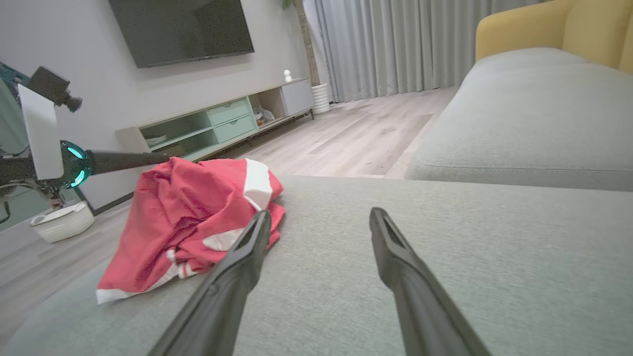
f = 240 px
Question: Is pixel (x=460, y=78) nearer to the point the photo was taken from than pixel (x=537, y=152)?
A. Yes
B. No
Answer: B

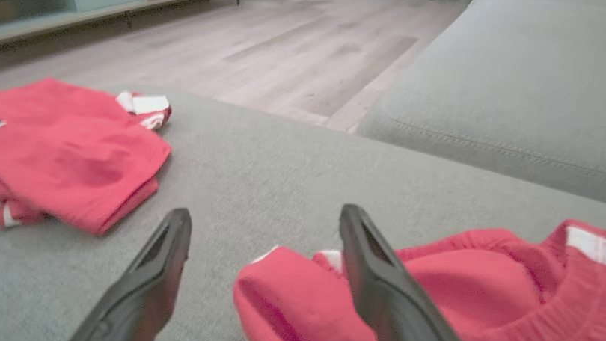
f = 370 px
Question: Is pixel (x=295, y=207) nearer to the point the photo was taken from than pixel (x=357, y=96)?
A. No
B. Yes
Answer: B

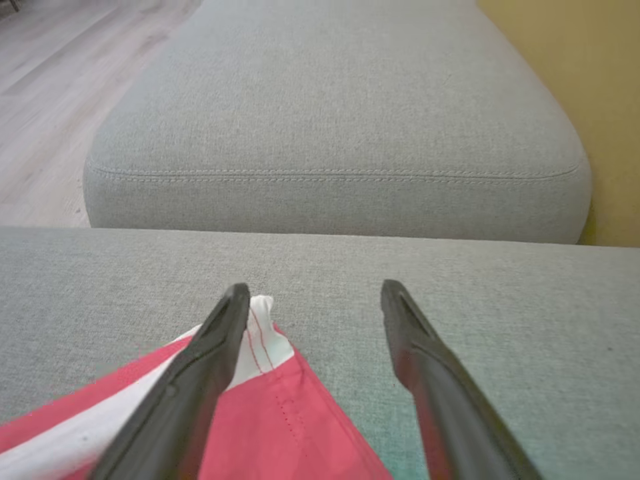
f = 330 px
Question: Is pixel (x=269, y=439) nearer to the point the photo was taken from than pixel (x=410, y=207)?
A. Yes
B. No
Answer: A

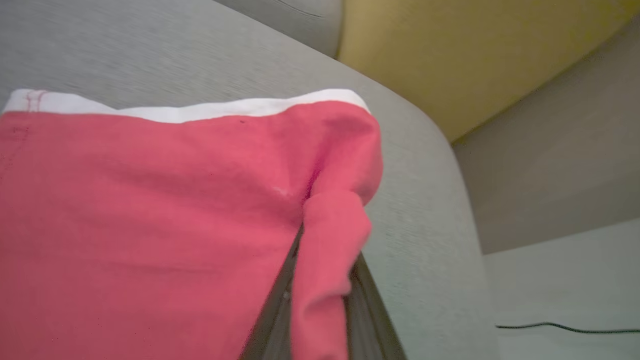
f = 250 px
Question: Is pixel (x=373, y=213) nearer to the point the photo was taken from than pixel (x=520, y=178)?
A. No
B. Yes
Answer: B

